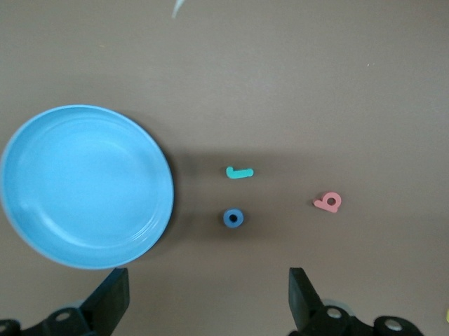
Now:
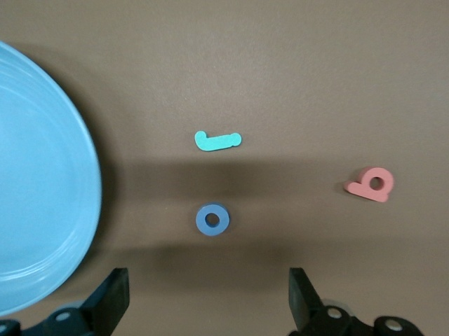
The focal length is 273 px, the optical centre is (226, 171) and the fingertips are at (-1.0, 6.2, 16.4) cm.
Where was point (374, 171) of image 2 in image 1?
[330, 194]
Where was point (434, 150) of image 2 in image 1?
[366, 183]
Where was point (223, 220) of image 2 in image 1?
[239, 219]
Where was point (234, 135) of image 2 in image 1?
[249, 170]
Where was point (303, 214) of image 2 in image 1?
[287, 217]
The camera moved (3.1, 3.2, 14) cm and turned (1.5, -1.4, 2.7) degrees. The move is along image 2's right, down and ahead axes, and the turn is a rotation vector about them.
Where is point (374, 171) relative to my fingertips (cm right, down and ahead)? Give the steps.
In image 1: (330, 194)
Lens distortion: small
With the camera's turn undone = (330, 194) rotated by (-1.5, 1.4, -2.7) degrees = (339, 196)
Disparity in x = 339 - 374 = -35 px
Pixels from centre = 339 - 226 = 113 px
Depth = (focal length * move right - pixels from centre * move ahead) / disparity = (273 * 3.1 - 113 * 14) / (-35) = (846.3 - 1582) / (-35) = -735.7 / (-35) = 21.0 cm
Right of the camera ≈ 11.5 cm
Down from the camera ≈ 0.1 cm
Offset = (right, down, depth) - fingertips = (11.5, 0.1, 21.0) - (-1.0, 6.2, 16.4) = (12.5, -6.1, 4.6) cm
Would the fingertips close on that exact spot? no
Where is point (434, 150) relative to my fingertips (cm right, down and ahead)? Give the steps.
In image 1: (366, 183)
Lens distortion: small
With the camera's turn undone = (366, 183) rotated by (-1.5, 1.4, -2.7) degrees = (375, 184)
Disparity in x = 375 - 434 = -59 px
Pixels from centre = 375 - 226 = 149 px
Depth = (focal length * move right - pixels from centre * move ahead) / disparity = (273 * 3.1 - 149 * 14) / (-59) = (846.3 - 2086) / (-59) = -1239.7 / (-59) = 21.0 cm
Right of the camera ≈ 16.2 cm
Down from the camera ≈ -1.6 cm
Offset = (right, down, depth) - fingertips = (16.2, -1.6, 21.0) - (-1.0, 6.2, 16.4) = (17.2, -7.8, 4.6) cm
Would the fingertips close on that exact spot? no
